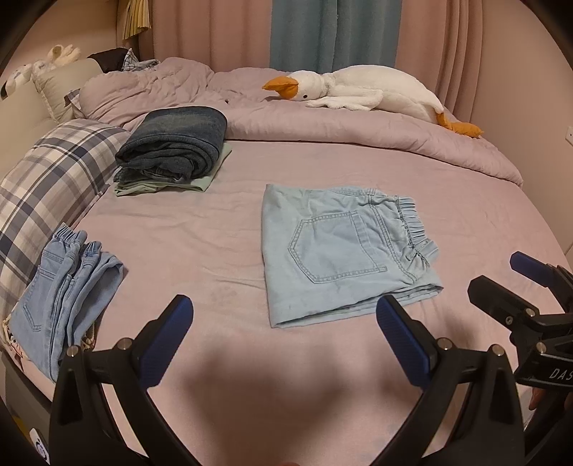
How far away does the spot at <293, 260> sit from the point where this was shot? -> 25.8 cm
Please tell me the depth of the folded pants at <344, 250> as seen from the camera. -> 27.4 cm
Estimate the distance from the camera to the spot at <143, 99>. -> 52.7 cm
